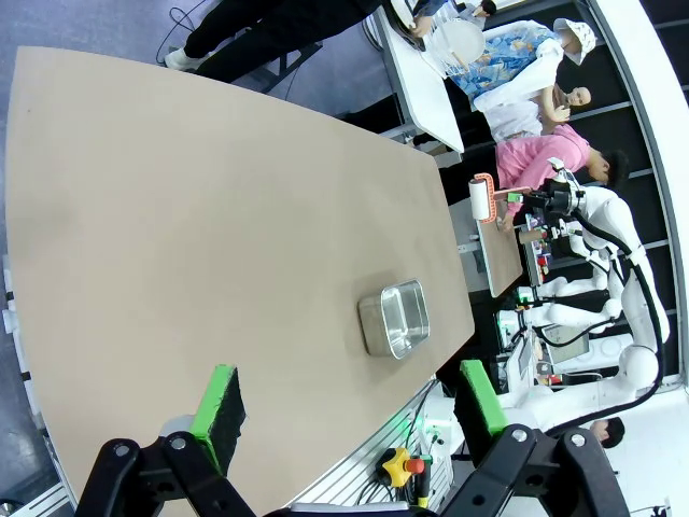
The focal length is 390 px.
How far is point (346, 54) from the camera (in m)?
2.801
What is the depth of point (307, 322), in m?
0.568
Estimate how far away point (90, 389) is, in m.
0.296
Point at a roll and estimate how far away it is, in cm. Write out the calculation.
Pixel: (477, 185)
Edge pixels: (477, 180), (482, 219)
Size in pixels = √((482 - 477)² + (219 - 180)²) = 39 px
Real size ≈ 10.2 cm
Depth = focal length × real size / size in pixels = 390 × 10.2 / 39 = 102.0 cm
